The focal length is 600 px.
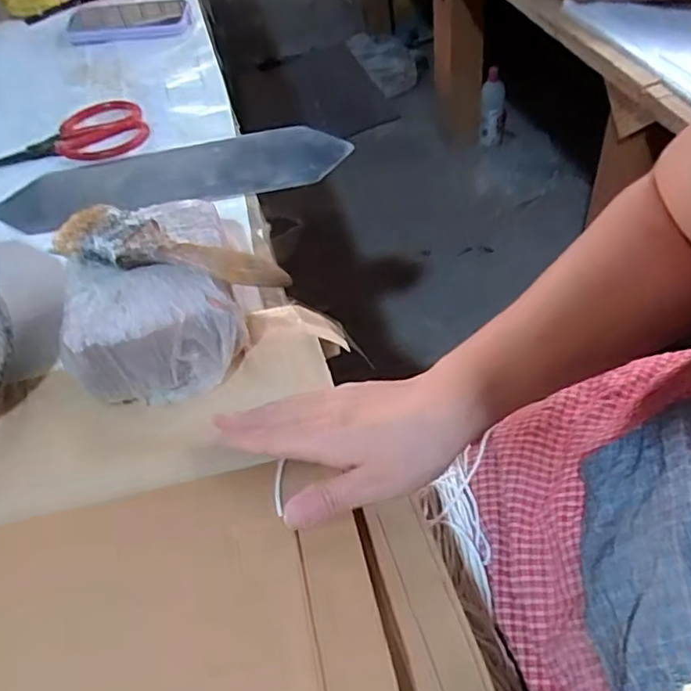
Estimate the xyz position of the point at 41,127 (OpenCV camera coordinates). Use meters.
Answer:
(-0.333, -0.237, 0.700)

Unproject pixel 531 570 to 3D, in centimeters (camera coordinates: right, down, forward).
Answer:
(11.9, 14.3, 36.2)

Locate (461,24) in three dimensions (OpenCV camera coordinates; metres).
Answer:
(0.271, -0.726, 1.408)

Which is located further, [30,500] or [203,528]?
[30,500]

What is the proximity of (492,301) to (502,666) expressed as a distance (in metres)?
1.04

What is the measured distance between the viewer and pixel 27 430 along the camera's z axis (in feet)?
1.40

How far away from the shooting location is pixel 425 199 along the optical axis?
1.73 m

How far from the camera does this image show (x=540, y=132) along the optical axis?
5.221 ft

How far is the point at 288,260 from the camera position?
1.63 metres

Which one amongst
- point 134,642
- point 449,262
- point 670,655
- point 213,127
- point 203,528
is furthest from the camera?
point 449,262

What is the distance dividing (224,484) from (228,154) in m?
0.39

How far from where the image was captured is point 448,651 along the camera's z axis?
0.990ft

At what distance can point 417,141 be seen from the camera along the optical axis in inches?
69.91

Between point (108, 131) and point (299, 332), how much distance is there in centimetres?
39.0

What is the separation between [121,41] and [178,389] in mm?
612

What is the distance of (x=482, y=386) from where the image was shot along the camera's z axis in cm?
32.0

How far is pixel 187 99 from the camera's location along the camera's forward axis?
2.328ft

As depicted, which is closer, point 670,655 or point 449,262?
point 670,655

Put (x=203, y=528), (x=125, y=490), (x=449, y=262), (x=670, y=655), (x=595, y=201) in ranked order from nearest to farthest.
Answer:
(x=670, y=655)
(x=203, y=528)
(x=125, y=490)
(x=595, y=201)
(x=449, y=262)

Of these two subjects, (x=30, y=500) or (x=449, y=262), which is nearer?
(x=30, y=500)

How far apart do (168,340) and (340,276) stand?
1.31 metres

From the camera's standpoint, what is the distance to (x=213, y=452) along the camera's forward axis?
382mm

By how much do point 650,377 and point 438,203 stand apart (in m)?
1.36
